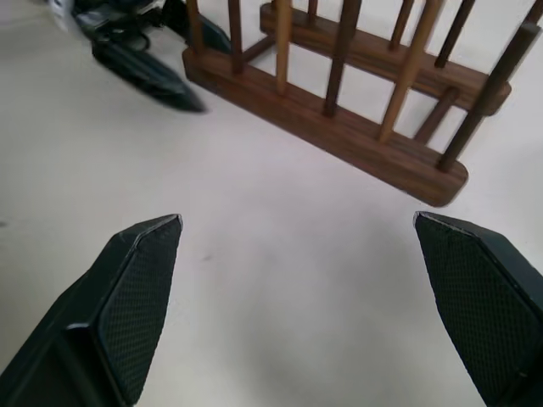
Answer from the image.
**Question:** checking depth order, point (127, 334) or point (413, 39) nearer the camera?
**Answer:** point (127, 334)

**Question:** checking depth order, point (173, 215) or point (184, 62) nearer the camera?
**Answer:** point (173, 215)

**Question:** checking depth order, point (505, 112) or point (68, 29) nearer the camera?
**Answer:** point (68, 29)

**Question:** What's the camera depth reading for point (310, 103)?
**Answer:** 223 mm

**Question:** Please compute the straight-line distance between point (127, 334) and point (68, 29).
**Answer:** 219 mm

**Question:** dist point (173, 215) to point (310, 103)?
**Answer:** 153 mm

